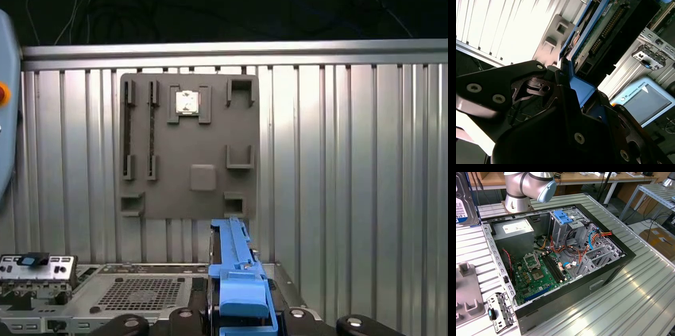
Operator: What distance separates the disk near (232, 254) from the camera? I need it in meters.
Robot: 0.164
Operator: What distance separates the ribbed metal bench near (361, 175) from the camera? I need it in meters.
Robot: 0.491
Operator: What distance separates the small metal bracket near (35, 269) from the camera? I need it in meters.
Robot: 0.350
Operator: What distance separates the grey holder plate near (190, 146) from the camera? I need it in meters.
Robot: 0.474
